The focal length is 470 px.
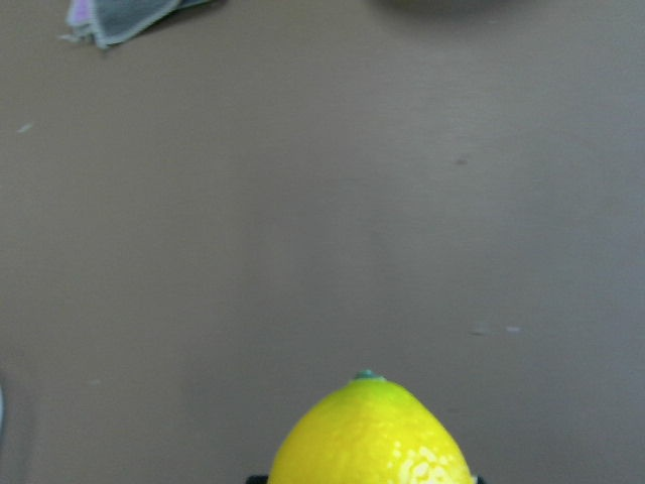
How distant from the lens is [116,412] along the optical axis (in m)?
0.247

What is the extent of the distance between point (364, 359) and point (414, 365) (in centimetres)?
2.5

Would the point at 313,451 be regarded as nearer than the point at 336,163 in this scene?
Yes

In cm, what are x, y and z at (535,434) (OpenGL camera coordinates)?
(9.4, -8.6, -20.6)

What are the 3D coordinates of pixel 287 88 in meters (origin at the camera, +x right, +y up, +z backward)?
(-0.023, 0.099, -0.303)

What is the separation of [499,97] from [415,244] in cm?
10.3

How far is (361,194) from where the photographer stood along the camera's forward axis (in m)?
0.265

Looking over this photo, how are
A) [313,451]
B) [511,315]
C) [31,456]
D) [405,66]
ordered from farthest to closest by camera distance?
1. [405,66]
2. [31,456]
3. [511,315]
4. [313,451]

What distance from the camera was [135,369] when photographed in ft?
0.833

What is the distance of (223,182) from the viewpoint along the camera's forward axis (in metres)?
0.286

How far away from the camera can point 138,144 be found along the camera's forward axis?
310mm

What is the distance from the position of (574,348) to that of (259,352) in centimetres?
15.3

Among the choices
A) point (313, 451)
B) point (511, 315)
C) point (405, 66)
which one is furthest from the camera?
point (405, 66)

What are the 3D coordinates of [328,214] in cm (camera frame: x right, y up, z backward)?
(0.2, 1.5, -26.5)

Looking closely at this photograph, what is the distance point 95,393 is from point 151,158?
14.6 cm

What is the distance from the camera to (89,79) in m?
0.341

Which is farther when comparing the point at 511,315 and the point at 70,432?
the point at 70,432

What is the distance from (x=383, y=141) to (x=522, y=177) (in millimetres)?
80

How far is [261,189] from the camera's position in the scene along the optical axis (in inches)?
10.99

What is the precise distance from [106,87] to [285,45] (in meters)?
0.133

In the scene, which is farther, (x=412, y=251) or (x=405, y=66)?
(x=405, y=66)

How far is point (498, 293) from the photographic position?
9.10 inches

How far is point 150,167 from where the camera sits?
301 millimetres
